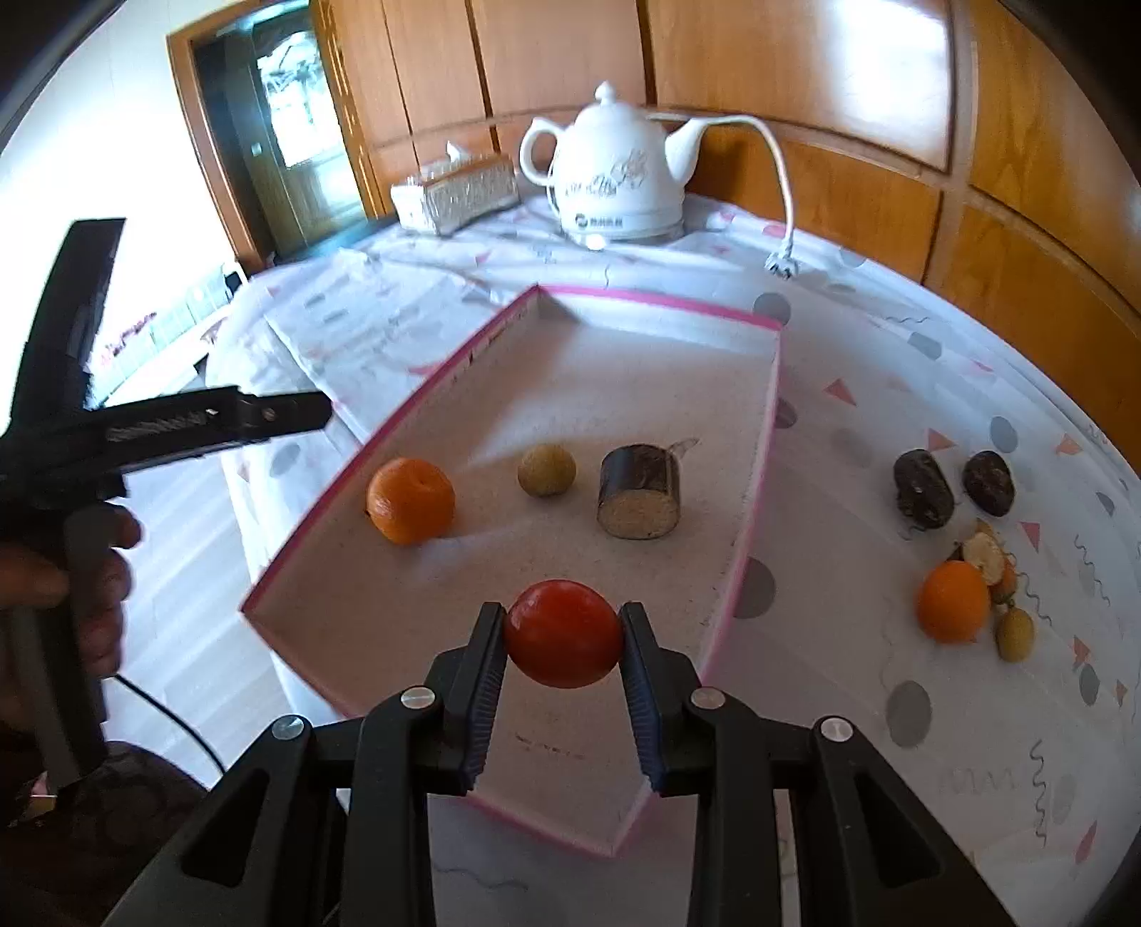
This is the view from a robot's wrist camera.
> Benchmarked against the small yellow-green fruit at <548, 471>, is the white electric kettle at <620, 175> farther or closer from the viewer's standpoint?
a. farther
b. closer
a
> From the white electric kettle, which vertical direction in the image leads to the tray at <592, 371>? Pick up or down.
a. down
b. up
a
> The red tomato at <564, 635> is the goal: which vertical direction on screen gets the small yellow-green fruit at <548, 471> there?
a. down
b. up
a
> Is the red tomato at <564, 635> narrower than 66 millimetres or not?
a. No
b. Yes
b
